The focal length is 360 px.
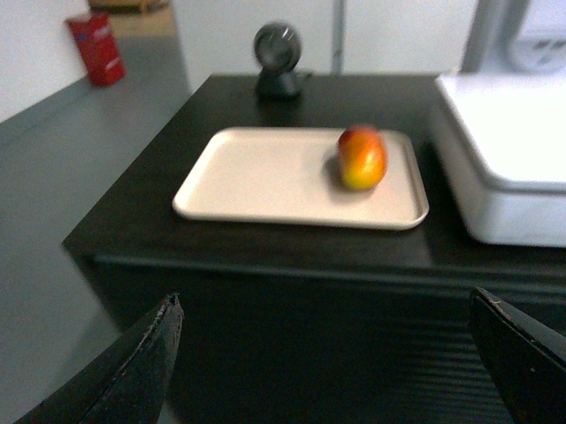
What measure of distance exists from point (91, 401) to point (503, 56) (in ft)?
2.230

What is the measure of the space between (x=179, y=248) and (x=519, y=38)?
555 mm

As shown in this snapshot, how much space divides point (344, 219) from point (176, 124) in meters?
0.392

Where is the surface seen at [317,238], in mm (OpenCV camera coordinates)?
(29, 20, 395)

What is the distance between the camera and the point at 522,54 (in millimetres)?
544

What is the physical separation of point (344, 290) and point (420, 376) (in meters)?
0.188

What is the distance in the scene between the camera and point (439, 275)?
1.156ft

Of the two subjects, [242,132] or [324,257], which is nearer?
[324,257]

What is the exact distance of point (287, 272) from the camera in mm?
372

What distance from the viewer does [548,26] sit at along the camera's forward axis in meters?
0.501

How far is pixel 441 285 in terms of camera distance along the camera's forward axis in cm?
35.8

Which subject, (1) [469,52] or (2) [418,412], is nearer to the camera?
(2) [418,412]

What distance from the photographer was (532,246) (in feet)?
1.194

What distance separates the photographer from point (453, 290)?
359mm

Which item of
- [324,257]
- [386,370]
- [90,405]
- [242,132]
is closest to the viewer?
[90,405]

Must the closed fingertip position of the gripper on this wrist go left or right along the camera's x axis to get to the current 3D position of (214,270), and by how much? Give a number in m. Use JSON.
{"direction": "left", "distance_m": 0.092}

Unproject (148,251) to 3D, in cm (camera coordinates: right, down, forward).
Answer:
(-15.7, 3.5, 39.3)

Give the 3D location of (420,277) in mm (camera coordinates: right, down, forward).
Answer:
(130, 58, 356)

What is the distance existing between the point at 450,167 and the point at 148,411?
429 millimetres

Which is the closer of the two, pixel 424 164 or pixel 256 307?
pixel 256 307

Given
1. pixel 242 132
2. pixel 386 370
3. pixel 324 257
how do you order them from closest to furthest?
pixel 324 257 < pixel 386 370 < pixel 242 132

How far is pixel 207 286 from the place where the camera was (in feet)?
1.330

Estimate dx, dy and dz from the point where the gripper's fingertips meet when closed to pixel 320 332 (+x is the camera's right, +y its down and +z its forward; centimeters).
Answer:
(2.7, 11.1, 32.2)

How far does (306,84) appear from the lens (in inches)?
29.68

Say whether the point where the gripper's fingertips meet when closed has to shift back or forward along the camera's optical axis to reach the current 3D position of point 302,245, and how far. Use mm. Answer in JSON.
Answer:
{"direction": "forward", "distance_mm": 288}

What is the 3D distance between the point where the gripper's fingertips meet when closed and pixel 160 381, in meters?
0.046

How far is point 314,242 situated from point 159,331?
12.27 inches
